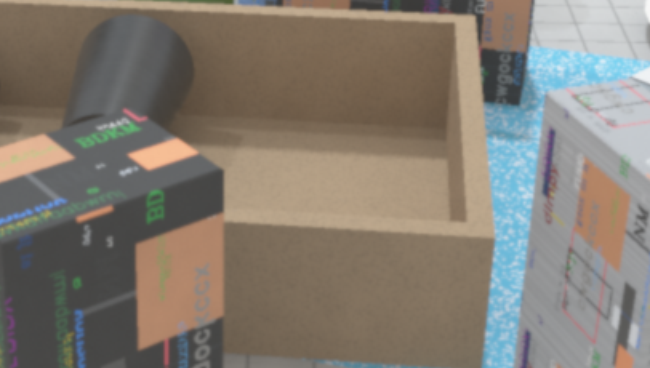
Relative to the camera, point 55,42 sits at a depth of 92.5 centimetres.
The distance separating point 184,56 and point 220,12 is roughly 3.6 centimetres.
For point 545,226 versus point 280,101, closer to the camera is point 545,226.
